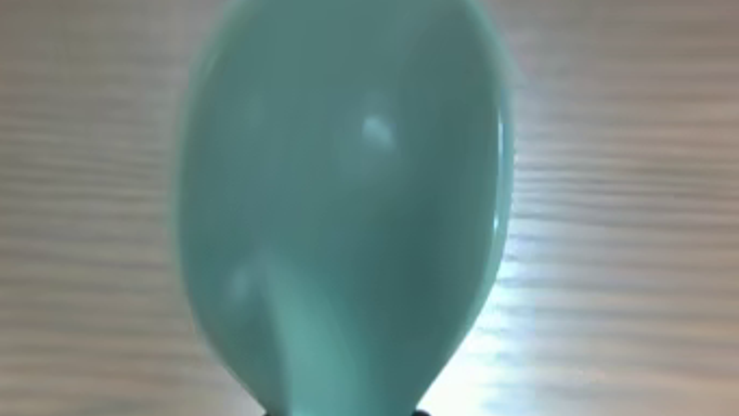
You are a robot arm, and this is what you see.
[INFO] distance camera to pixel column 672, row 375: 191 mm
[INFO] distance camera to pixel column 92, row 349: 174 mm
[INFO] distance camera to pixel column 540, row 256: 166 mm
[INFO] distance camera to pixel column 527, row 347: 182 mm
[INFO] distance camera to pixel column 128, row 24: 130 mm
